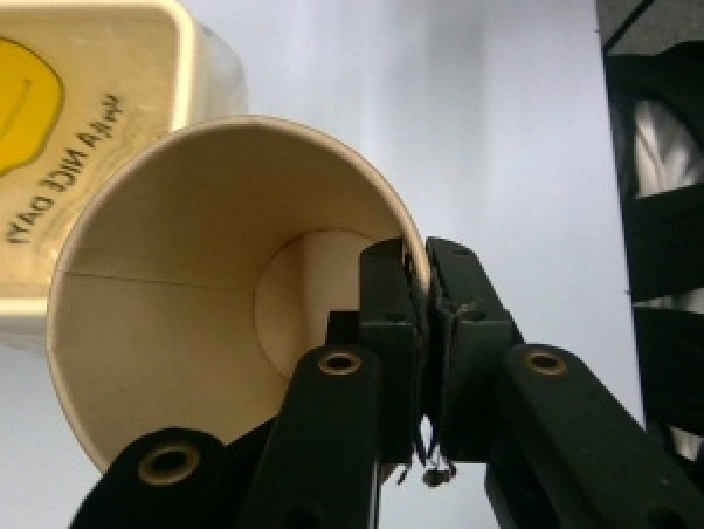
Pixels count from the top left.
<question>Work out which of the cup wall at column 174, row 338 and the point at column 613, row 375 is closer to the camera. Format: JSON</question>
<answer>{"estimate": "cup wall at column 174, row 338"}</answer>
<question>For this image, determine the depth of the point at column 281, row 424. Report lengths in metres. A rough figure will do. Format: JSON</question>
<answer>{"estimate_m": 0.06}</answer>
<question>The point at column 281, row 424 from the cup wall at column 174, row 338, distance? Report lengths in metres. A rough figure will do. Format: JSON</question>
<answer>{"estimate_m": 0.11}</answer>
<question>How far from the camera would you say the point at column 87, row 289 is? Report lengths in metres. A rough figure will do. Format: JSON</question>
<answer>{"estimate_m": 0.12}</answer>
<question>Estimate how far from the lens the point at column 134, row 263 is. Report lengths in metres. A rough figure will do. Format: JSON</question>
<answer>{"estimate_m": 0.14}</answer>
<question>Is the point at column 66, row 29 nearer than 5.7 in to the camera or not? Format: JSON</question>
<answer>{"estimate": false}</answer>
